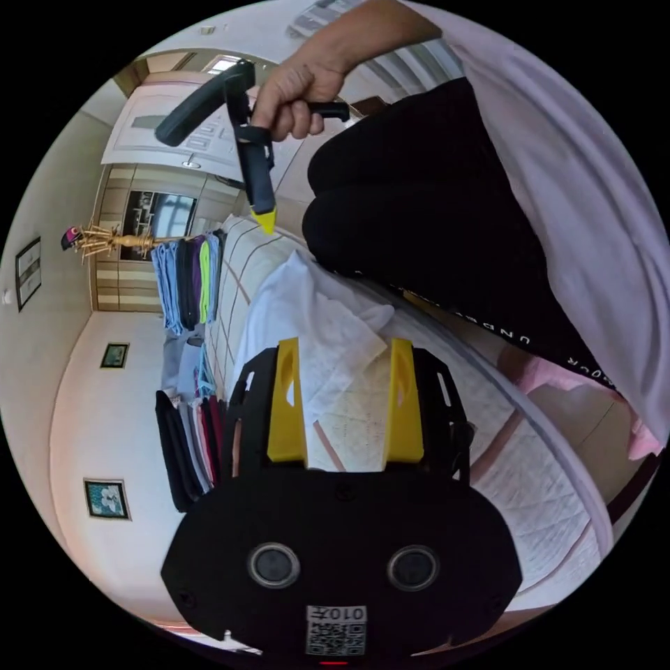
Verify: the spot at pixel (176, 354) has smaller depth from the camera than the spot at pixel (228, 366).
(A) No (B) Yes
A

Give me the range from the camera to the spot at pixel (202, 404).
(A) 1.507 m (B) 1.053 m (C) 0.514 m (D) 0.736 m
D

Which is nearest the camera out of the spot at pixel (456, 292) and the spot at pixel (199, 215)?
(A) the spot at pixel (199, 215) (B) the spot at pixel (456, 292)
B

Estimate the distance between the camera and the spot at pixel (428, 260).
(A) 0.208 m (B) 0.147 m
A

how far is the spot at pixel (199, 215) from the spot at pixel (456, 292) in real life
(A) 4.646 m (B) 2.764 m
A

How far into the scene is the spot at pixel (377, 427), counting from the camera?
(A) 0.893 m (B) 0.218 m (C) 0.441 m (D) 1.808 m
B

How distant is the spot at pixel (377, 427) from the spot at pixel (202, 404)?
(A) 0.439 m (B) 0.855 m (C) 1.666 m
B

